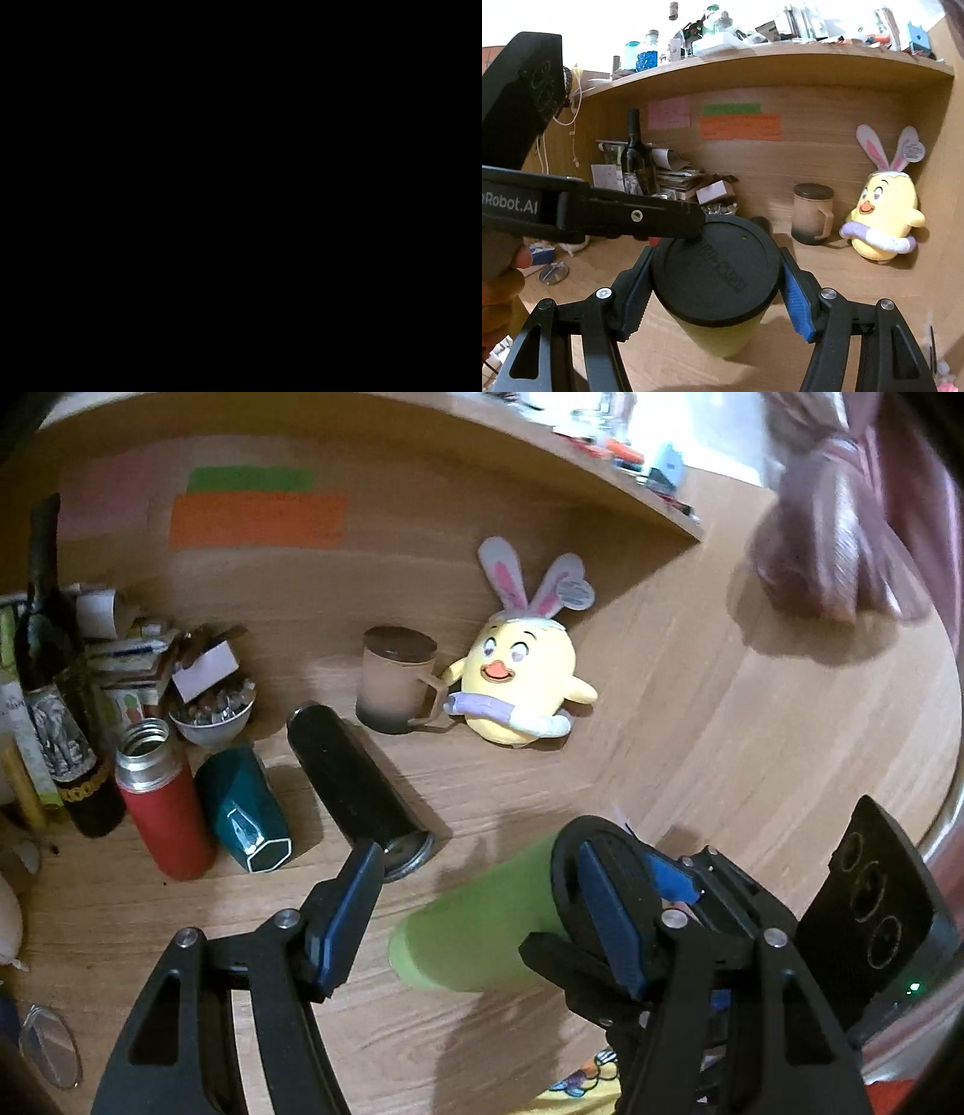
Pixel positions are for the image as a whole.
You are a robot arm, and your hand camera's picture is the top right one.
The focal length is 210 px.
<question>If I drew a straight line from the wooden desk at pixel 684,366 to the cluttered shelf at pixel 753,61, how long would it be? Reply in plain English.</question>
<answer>Measured in 3D, the distance from the wooden desk at pixel 684,366 to the cluttered shelf at pixel 753,61 is 0.408 m.</answer>
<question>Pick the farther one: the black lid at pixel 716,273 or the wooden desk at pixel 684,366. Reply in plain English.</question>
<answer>Checking the black lid at pixel 716,273 against the wooden desk at pixel 684,366, the farther from the camera turns out to be the wooden desk.</answer>
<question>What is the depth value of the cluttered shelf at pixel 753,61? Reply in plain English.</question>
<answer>Measured from the camera, the cluttered shelf at pixel 753,61 is 0.269 m away.</answer>
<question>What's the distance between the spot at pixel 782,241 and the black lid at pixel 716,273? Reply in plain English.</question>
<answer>Going straight from the spot at pixel 782,241 to the black lid at pixel 716,273 covers 0.391 m.</answer>
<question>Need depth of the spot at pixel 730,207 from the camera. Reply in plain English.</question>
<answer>The distance between the lens and the spot at pixel 730,207 is 0.498 m.</answer>
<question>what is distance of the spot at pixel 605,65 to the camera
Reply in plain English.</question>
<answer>The spot at pixel 605,65 sits 0.558 m from the camera.</answer>
